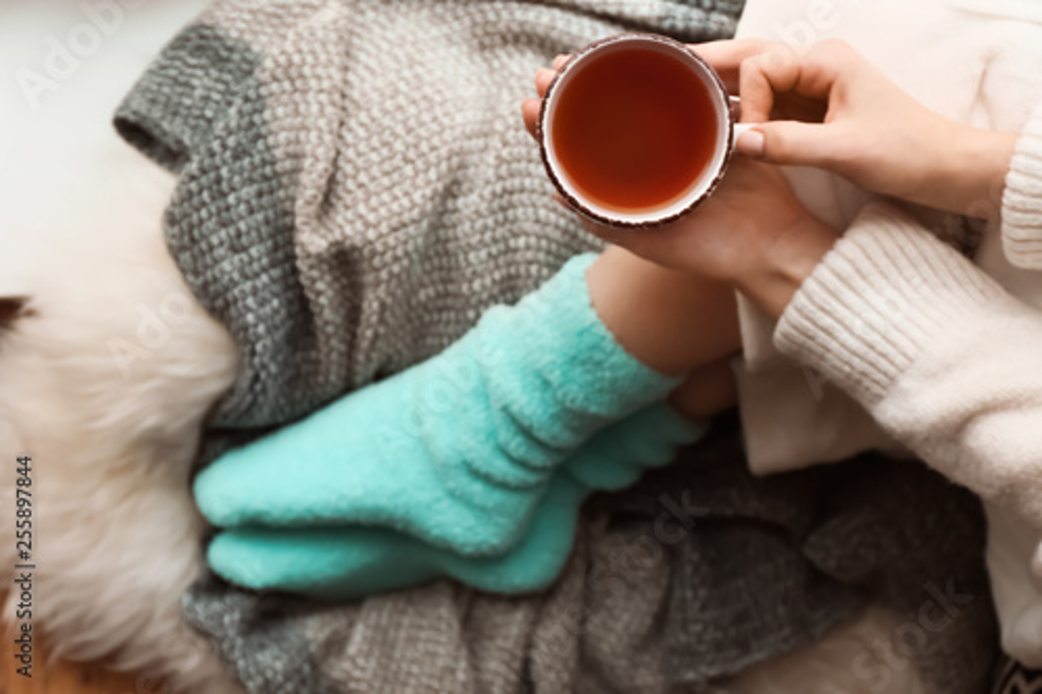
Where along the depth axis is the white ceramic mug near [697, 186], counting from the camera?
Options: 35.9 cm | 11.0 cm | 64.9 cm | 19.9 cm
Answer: 64.9 cm
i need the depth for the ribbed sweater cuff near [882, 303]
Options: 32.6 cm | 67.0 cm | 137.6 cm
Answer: 67.0 cm
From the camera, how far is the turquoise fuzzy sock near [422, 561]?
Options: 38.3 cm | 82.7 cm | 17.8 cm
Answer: 82.7 cm
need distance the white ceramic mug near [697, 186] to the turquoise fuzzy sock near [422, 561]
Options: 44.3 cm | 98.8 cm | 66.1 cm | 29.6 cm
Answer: 29.6 cm
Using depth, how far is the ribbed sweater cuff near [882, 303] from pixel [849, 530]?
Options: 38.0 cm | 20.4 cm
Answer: 20.4 cm
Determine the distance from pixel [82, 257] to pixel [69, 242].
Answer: 1.1 cm
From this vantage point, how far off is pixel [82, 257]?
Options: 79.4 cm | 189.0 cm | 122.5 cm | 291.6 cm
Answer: 79.4 cm
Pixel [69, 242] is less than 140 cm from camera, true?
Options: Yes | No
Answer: Yes
